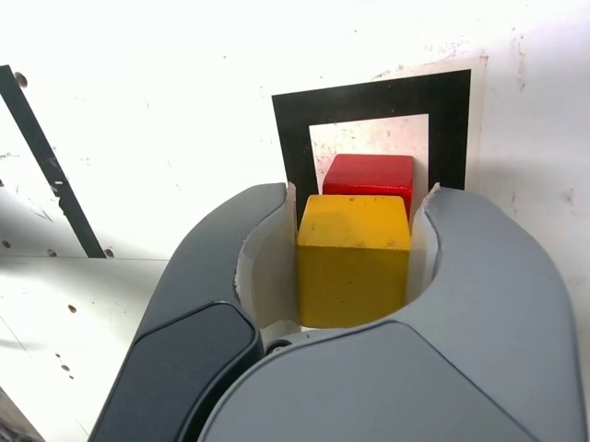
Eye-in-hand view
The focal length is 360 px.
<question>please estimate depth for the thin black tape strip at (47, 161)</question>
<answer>~0.260 metres</answer>
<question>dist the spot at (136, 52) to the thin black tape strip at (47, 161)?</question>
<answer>~0.120 metres</answer>
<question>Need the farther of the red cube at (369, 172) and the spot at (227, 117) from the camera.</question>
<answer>The spot at (227, 117)</answer>
